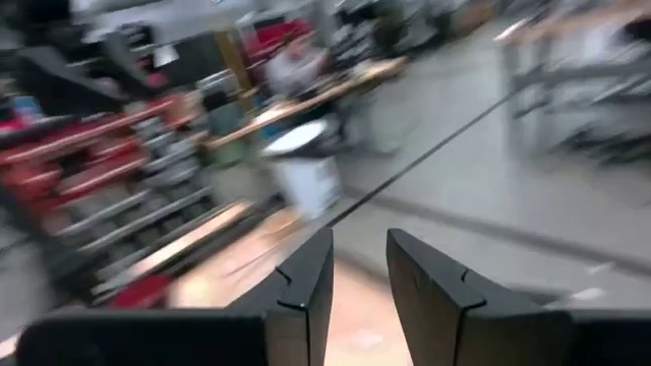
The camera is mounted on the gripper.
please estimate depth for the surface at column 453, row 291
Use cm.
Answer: 6.5 centimetres
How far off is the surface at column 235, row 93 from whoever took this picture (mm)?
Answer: 2323 millimetres
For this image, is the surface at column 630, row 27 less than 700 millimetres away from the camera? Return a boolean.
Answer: false
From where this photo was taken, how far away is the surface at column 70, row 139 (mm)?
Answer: 1913 millimetres
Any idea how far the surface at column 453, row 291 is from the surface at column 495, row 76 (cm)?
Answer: 476.6 centimetres
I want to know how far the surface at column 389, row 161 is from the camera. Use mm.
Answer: 3001 millimetres
